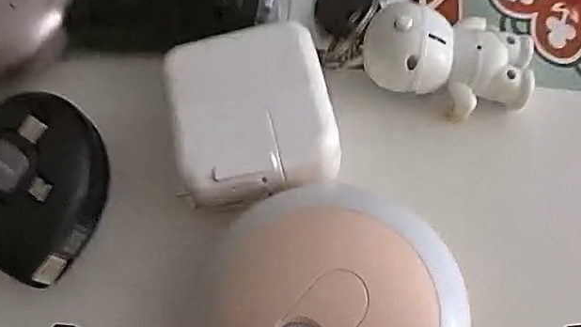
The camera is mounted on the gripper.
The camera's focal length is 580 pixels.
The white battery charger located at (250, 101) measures 4.3 centimeters across.
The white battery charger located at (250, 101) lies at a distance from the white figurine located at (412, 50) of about 4.7 centimeters.
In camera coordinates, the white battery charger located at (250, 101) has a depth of 15.3 centimeters.
